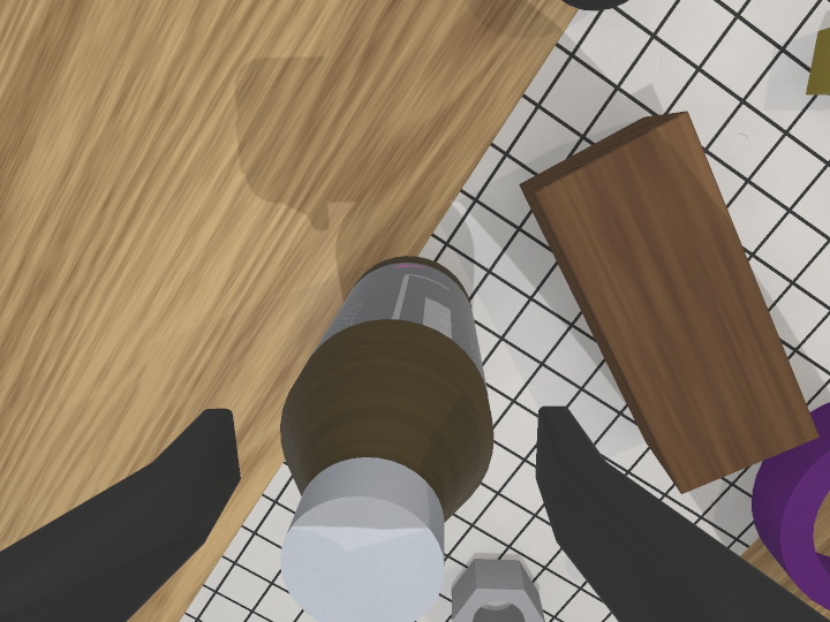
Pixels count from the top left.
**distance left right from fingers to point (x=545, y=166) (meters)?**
0.056 meters to the right

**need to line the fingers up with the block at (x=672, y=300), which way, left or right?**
Right

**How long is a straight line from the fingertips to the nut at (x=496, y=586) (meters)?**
0.185 meters

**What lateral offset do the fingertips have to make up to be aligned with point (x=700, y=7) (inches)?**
4.3 inches to the right

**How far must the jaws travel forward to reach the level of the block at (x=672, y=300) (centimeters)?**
9.0 centimeters

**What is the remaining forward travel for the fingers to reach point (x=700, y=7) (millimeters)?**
134 millimeters

